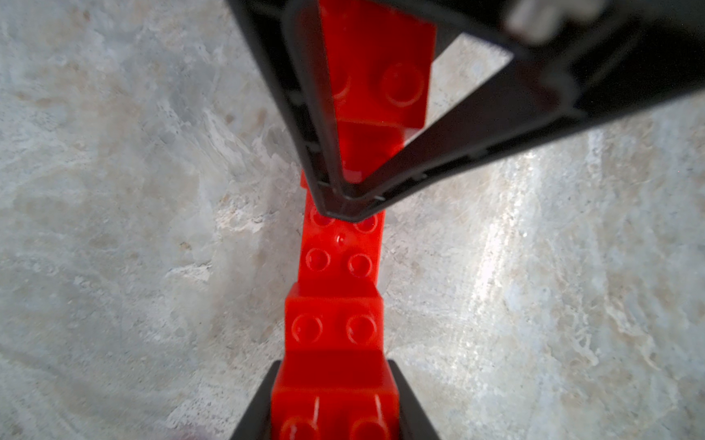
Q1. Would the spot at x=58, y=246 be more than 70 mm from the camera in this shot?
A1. yes

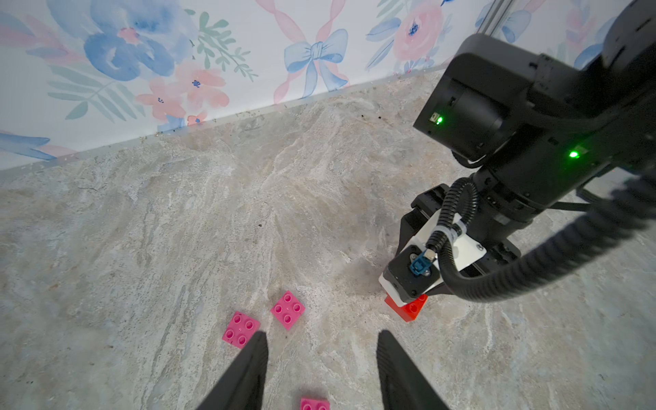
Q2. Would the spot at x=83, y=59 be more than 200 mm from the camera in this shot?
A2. yes

